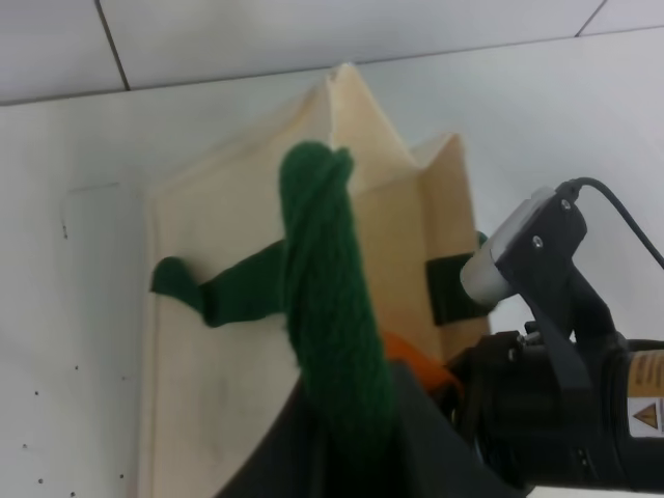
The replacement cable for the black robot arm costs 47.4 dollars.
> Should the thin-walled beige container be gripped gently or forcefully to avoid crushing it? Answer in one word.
Gently
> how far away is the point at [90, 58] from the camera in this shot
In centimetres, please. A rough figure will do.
46
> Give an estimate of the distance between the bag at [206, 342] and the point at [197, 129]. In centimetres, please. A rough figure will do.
17
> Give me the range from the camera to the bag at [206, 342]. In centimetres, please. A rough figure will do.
46
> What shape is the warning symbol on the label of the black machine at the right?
A triangle
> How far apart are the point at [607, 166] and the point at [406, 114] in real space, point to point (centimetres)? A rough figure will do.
18
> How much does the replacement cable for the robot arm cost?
The replacement cable costs 47.4 dollars.
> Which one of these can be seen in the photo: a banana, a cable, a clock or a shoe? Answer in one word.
Cable
